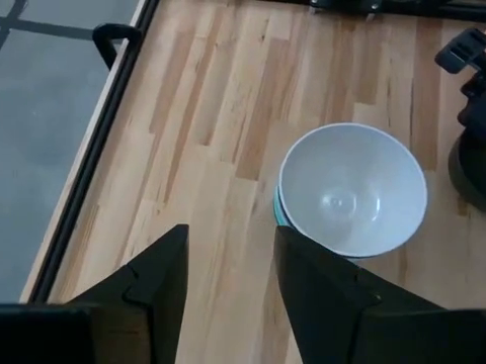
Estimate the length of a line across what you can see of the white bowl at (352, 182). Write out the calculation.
Physical span ≈ 14.9 cm
Edge pixels: (288, 151), (418, 226)
Span in the image = √((418 − 288)² + (226 − 151)²) = 150 px
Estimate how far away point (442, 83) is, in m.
0.553
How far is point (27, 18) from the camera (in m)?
1.933
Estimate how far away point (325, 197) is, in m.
0.382
